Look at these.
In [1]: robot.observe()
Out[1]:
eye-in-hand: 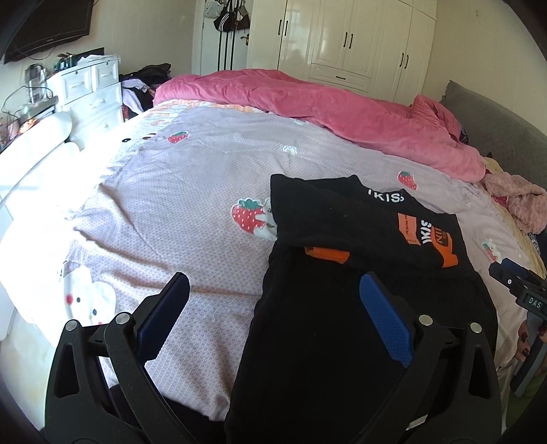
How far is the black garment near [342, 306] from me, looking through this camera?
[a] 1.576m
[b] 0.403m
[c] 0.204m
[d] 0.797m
c

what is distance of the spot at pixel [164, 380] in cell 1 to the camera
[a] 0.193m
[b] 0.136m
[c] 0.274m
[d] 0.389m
b

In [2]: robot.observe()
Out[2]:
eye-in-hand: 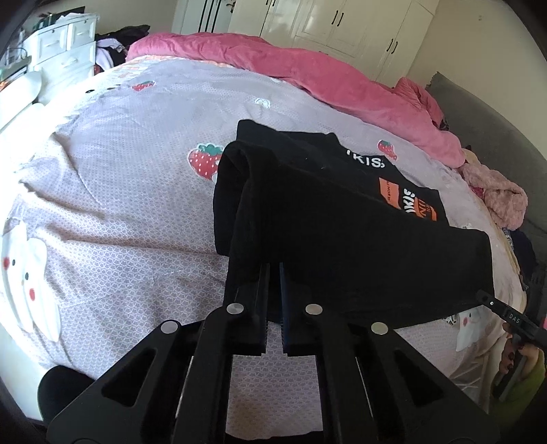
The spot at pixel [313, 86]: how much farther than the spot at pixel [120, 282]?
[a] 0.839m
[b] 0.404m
b

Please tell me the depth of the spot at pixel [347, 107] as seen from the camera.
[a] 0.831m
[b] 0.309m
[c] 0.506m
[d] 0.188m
c

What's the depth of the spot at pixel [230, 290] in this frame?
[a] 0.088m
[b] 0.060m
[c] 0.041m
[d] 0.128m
d

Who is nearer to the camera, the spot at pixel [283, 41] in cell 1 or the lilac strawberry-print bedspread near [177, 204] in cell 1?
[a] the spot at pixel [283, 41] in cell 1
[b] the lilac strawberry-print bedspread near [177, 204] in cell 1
b

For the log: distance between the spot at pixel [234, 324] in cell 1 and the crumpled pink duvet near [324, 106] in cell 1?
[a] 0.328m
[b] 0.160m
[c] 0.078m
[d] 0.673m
d

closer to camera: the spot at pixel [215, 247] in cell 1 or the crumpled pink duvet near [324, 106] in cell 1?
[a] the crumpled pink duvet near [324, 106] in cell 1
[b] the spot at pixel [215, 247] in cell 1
b

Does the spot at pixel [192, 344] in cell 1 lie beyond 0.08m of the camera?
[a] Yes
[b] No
a

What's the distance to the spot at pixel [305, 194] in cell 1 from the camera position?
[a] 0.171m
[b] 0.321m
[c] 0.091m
b

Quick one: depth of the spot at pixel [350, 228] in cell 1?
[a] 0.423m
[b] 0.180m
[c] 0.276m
c

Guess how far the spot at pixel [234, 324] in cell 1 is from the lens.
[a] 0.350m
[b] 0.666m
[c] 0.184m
c

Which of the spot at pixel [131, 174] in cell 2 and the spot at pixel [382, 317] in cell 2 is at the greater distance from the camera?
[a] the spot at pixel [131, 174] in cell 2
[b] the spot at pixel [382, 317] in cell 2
a

